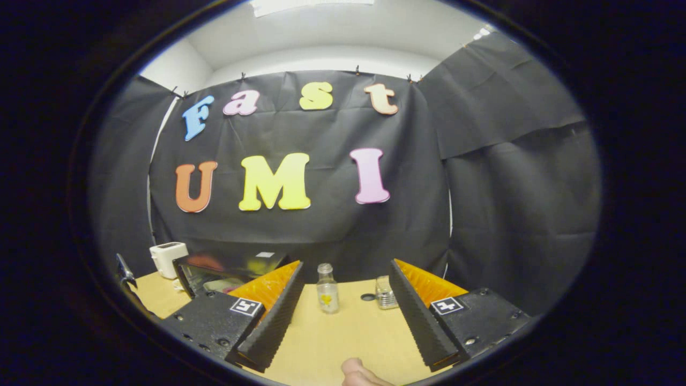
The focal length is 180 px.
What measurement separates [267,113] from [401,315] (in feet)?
3.956

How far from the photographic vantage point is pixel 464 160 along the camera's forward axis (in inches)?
28.12

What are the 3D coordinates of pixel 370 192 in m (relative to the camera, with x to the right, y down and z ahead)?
(0.128, -0.021, 0.826)

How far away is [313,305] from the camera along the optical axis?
457mm

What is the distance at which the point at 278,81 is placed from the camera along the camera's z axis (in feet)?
2.760

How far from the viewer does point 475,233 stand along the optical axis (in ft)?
2.134

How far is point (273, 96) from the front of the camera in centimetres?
83.4

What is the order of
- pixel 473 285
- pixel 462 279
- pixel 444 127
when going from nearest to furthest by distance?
pixel 473 285
pixel 462 279
pixel 444 127

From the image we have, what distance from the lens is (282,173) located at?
2.629 ft

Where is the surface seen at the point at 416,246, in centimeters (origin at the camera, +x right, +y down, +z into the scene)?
(38.8, 29.9, 82.5)

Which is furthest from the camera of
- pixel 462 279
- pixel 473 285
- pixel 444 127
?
pixel 444 127

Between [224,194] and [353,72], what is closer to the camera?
[224,194]

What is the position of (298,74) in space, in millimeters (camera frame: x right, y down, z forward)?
(-304, -938, 862)

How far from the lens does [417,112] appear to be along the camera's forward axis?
915mm

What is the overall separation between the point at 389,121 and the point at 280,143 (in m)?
0.625

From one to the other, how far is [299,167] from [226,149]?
1.457 feet

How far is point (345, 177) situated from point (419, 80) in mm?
1033

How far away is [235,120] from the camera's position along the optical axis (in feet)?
2.539

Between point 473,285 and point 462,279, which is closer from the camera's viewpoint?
point 473,285

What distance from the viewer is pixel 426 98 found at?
0.899 m

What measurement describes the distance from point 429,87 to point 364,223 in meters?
1.095

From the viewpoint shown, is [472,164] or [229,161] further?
[229,161]

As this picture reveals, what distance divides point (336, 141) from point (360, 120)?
0.679 ft
